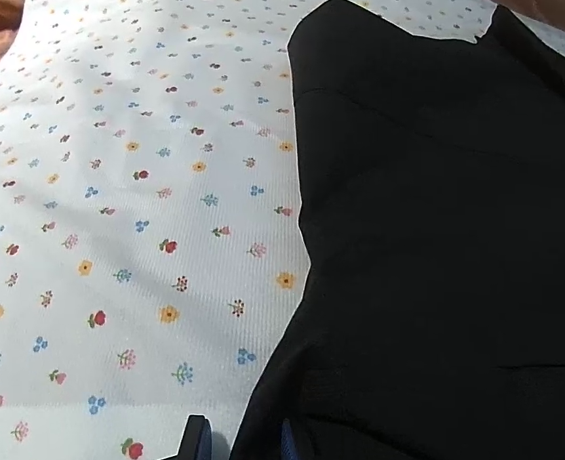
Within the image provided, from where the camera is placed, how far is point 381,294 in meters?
0.134

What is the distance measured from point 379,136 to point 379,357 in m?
0.110

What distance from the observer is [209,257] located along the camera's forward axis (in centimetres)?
16.2

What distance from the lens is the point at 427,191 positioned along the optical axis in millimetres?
167

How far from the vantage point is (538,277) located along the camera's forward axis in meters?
0.142

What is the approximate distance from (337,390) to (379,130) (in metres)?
0.127

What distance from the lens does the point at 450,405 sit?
11.0cm

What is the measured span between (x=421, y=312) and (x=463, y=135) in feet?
0.386

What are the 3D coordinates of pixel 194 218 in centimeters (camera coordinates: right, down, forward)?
(-3.9, -0.5, 17.5)

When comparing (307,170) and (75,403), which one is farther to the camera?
(307,170)

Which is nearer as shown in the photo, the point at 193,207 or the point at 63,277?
the point at 63,277

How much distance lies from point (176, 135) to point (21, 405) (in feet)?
0.518

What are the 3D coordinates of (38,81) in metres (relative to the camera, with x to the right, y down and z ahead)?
(-0.189, -0.132, 0.268)

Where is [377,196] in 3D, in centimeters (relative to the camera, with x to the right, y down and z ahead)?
(3.9, -1.5, 16.4)

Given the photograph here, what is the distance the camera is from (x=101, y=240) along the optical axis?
16.6 centimetres

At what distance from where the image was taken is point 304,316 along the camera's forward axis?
0.129 m

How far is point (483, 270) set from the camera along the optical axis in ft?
0.469

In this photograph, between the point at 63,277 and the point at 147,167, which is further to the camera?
the point at 147,167

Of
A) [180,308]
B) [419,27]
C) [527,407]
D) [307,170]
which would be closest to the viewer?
[527,407]

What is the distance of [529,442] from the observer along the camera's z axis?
102 millimetres

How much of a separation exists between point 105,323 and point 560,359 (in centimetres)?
17.6

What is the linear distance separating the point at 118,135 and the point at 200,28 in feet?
0.490

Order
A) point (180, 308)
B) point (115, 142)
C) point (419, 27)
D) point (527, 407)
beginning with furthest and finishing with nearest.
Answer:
point (419, 27) → point (115, 142) → point (180, 308) → point (527, 407)
